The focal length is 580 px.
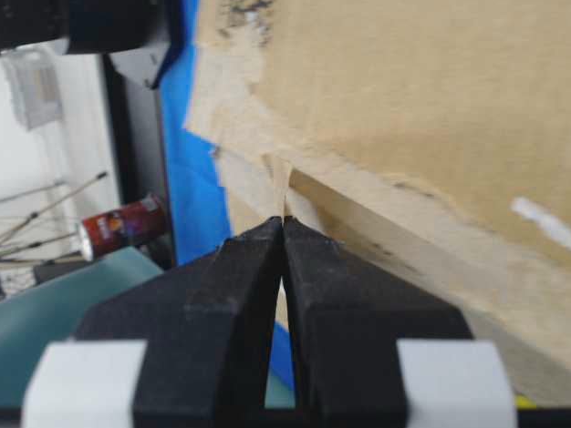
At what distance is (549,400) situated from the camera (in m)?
0.173

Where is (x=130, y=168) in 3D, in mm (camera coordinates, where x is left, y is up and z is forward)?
(204, 60, 762)

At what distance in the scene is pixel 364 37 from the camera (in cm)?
19.3

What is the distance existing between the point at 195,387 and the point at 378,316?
32 mm

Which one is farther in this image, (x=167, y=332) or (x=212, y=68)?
(x=212, y=68)

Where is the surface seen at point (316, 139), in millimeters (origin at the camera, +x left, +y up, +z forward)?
(-12, 29, 229)

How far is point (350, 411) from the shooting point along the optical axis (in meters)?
0.069

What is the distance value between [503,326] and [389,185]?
6.0 centimetres

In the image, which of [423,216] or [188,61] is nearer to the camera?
[423,216]

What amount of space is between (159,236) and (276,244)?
618 mm

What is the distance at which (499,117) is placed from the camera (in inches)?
6.30

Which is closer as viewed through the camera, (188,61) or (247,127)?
(247,127)

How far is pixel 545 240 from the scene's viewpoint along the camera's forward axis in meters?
0.160

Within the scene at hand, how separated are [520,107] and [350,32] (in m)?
0.068

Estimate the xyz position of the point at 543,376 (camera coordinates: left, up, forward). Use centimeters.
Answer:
(-7.6, -4.8, 17.3)

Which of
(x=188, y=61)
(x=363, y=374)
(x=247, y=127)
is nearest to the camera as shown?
(x=363, y=374)

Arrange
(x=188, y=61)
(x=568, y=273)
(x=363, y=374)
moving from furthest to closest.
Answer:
(x=188, y=61), (x=568, y=273), (x=363, y=374)

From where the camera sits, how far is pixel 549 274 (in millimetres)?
162

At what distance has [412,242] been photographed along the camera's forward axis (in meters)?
0.200

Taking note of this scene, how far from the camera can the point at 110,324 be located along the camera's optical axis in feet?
0.273

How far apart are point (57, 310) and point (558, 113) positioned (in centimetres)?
67.9

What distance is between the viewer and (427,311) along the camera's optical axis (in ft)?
0.287

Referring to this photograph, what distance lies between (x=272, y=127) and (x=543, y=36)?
0.409 feet
